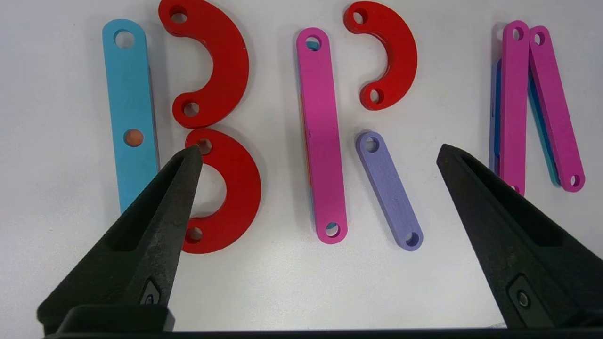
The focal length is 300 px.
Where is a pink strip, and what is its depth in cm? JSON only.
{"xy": [322, 137], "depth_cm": 18.8}
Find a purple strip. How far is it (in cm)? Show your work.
Pixel: (388, 189)
Edge pixels: (364, 132), (415, 250)
Apparent size = √((415 − 364)² + (250 − 132)²) = 129 px
Real size ≈ 8.8 cm
Distance from the camera = focal length × real size ÷ apparent size = 300 × 8.8 ÷ 129 = 20.5 cm
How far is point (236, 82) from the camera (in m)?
0.174
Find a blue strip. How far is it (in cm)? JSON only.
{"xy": [129, 112], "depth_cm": 15.7}
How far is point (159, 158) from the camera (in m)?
0.173
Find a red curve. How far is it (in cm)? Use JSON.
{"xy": [396, 52], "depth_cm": 19.7}
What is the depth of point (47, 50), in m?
0.159
